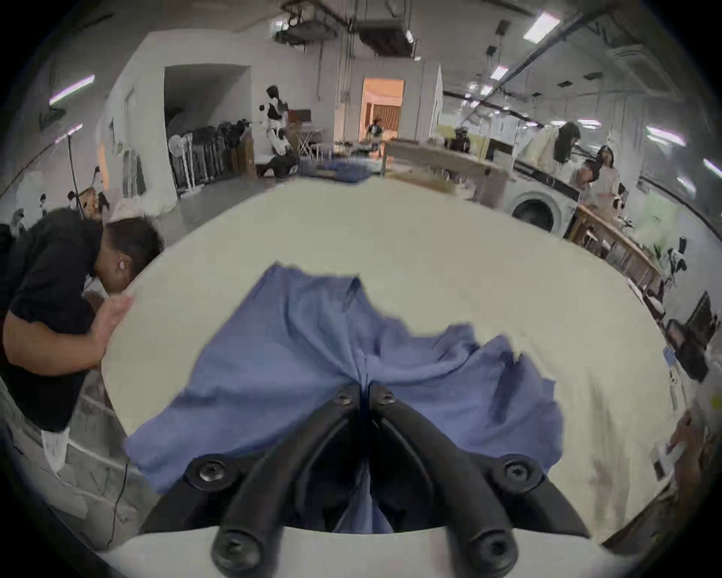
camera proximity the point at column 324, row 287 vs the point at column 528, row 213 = The point at column 324, row 287.
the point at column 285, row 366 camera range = 18.3 cm.
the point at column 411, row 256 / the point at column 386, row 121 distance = 673.2 cm.
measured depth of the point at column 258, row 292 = 28.1 cm.
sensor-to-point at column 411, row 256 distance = 40.3 cm.
